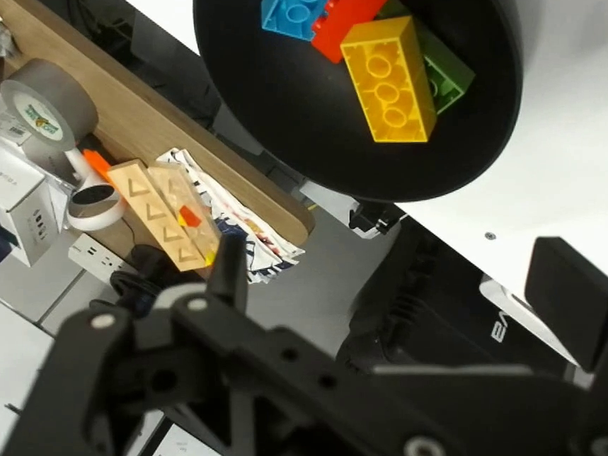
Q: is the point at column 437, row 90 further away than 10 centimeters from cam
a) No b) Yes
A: b
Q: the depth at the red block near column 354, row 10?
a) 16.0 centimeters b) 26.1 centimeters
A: b
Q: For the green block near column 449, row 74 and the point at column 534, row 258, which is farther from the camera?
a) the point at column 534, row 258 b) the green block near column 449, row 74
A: b
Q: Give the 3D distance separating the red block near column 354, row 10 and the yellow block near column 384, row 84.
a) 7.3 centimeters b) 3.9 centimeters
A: b
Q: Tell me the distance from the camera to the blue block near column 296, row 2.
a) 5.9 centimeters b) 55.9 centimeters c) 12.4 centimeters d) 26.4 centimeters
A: d
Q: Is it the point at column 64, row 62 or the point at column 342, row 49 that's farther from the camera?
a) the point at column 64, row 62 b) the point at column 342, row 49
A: a
